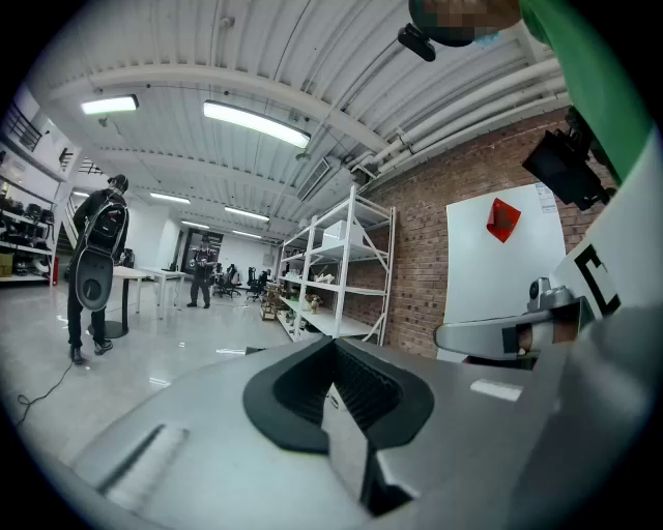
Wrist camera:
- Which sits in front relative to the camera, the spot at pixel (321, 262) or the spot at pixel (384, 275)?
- the spot at pixel (384, 275)
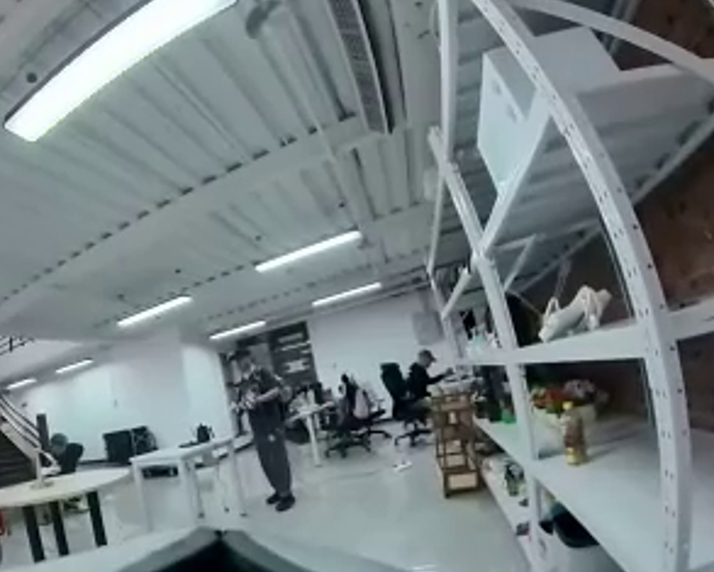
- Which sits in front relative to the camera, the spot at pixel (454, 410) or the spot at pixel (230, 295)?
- the spot at pixel (454, 410)
